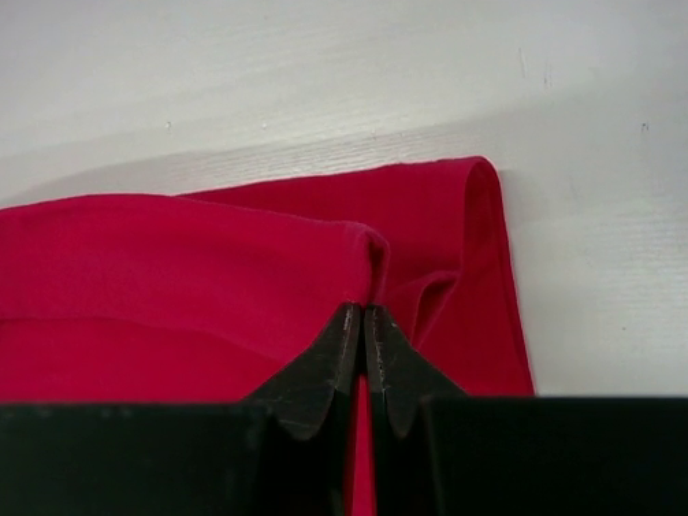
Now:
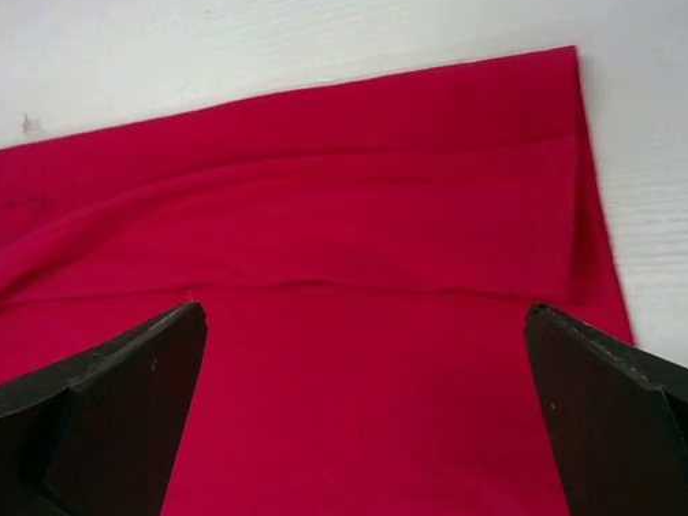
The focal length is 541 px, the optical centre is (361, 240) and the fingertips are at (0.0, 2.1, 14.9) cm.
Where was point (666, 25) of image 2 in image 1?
[578, 156]
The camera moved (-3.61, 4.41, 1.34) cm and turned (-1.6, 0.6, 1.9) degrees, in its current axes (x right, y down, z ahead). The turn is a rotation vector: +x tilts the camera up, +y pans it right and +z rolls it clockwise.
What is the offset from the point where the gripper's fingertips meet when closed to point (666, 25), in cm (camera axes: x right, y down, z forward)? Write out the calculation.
Same point in image 1: (578, 156)
Lens distortion: small
With the camera's turn undone = (578, 156) rotated by (1.6, -0.6, -1.9) degrees = (569, 134)
Shift in y = 134 - 25 = 109 px
Pixels from centre = 134 - 240 = -106 px
Depth = (focal length * move down - pixels from centre * move ahead) / shift = (541 * 4.41 - (-106) * 1.34) / 109 = (2385.81 - (-142.04)) / 109 = 2527.85 / 109 = 23.2 cm
Right of the camera: about 13.3 cm
Down from the camera: about -9.3 cm
Offset = (right, down, depth) - fingertips = (13.3, -9.3, 23.2) - (0.0, 2.1, 14.9) = (13.3, -11.4, 8.3) cm
Between the fingers? no
